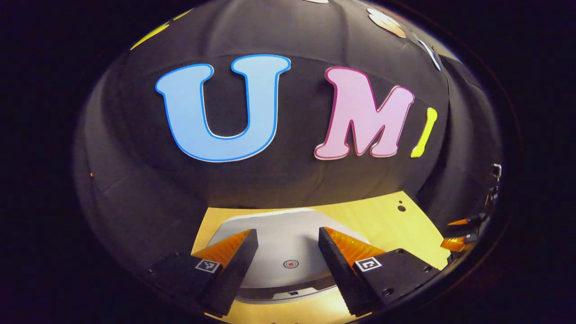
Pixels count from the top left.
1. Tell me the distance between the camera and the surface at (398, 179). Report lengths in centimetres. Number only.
61.7
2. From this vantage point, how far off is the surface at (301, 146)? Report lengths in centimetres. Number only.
40.0
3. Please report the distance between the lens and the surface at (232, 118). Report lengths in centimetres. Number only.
30.9
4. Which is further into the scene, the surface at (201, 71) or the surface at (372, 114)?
surface at (372, 114)
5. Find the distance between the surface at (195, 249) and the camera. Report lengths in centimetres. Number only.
38.3
